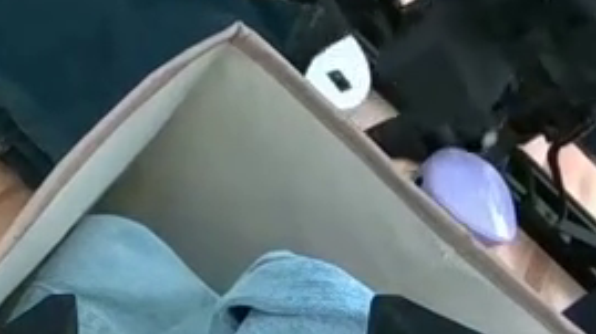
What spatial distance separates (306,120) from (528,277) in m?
0.461

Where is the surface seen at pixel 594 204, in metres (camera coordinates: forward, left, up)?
(0.842, -0.310, -0.042)

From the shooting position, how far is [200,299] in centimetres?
31.4

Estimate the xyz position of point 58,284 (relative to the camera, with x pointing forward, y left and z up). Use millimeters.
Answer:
(292, 102, -50)

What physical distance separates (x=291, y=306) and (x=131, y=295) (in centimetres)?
10.4

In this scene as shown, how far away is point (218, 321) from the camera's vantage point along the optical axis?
0.243 m

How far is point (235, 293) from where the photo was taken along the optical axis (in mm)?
234

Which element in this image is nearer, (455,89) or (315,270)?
(315,270)

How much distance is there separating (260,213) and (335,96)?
0.958ft

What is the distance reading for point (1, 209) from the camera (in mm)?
432

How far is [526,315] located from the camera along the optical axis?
1.124ft

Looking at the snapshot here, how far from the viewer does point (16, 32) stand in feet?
1.441

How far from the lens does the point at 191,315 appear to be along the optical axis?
0.301m

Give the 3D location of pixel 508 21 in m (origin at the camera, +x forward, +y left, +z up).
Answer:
(0.378, -0.099, 0.070)

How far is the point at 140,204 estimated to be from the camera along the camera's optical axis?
39.0cm

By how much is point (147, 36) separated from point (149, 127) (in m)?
0.210

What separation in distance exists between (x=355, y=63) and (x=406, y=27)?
28.8 centimetres

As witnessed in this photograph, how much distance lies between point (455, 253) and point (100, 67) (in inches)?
10.38

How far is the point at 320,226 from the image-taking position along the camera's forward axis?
0.358m
